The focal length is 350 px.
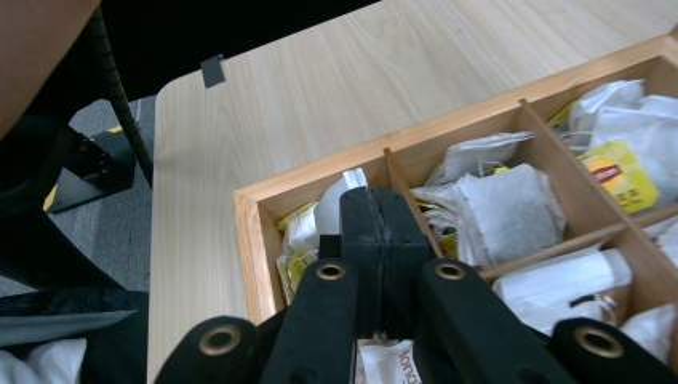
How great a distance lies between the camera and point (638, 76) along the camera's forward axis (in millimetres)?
167

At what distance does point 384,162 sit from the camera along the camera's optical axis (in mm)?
171

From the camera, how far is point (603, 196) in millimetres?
135

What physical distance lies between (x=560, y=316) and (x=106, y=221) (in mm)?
1330

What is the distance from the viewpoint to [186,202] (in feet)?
0.908

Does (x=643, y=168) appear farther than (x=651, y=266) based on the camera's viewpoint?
Yes

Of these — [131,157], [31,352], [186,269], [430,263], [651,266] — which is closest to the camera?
[430,263]

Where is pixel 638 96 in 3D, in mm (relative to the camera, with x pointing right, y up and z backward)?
(138, 43, -158)

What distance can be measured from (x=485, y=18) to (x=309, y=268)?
332 millimetres

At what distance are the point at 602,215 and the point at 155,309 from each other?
0.257 metres

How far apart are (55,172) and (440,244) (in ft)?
0.876

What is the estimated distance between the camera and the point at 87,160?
47.02 inches

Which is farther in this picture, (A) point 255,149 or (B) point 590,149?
(A) point 255,149

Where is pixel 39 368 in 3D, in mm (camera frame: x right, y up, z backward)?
(-231, -137, -267)

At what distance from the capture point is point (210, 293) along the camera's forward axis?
0.231 meters

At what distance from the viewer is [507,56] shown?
0.937 feet

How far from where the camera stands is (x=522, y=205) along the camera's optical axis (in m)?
0.148

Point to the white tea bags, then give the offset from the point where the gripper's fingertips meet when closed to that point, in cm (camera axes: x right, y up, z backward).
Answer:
(320, 218), offset (-1.7, -0.6, -5.4)
